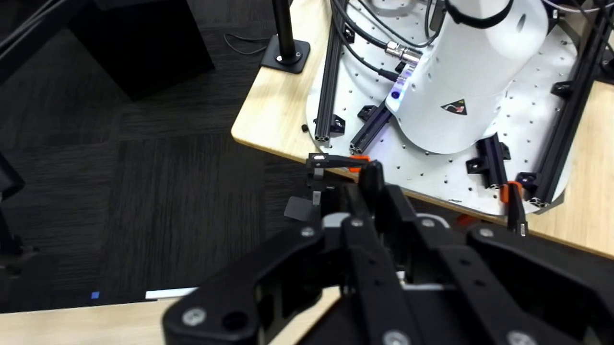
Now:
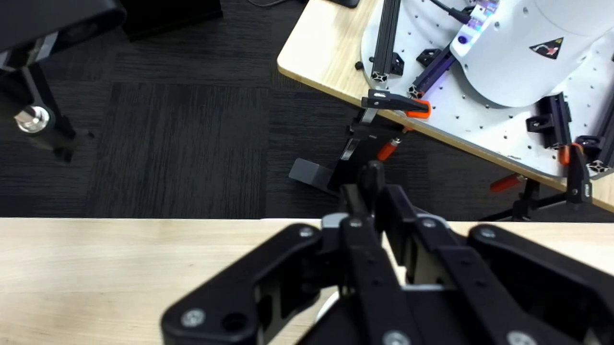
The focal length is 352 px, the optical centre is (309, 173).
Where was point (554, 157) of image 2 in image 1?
[496, 196]
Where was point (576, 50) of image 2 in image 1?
[482, 105]
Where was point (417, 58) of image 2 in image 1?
[358, 115]
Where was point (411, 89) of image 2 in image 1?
[351, 146]
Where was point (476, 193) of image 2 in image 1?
hidden
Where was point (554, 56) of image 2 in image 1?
[464, 113]
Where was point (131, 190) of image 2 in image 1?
[141, 241]
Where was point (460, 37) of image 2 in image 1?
[393, 93]
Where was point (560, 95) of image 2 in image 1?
[495, 136]
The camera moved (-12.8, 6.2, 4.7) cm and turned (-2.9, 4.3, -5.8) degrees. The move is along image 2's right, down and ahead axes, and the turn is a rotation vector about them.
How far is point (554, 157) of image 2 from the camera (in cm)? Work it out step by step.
In image 1: (496, 196)
Lens distortion: small
With the camera's turn undone = (496, 196) rotated by (2.9, -4.3, 5.8) degrees = (461, 194)
Disparity in x = 461 - 554 = -93 px
Pixels from centre = 461 - 309 = 152 px
Depth = (focal length * move right - pixels from centre * move ahead) / disparity = (352 * (-12.8) - 152 * 4.7) / (-93) = (-4505.6 - 714.4) / (-93) = -5220 / (-93) = 56.1 cm
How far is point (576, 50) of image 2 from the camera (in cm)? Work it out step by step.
In image 1: (482, 105)
Lens distortion: small
With the camera's turn undone = (482, 105) rotated by (2.9, -4.3, 5.8) degrees = (458, 105)
Disparity in x = 458 - 576 = -118 px
Pixels from centre = 458 - 309 = 149 px
Depth = (focal length * move right - pixels from centre * move ahead) / disparity = (352 * (-12.8) - 149 * 4.7) / (-118) = (-4505.6 - 700.3) / (-118) = -5205.9 / (-118) = 44.1 cm
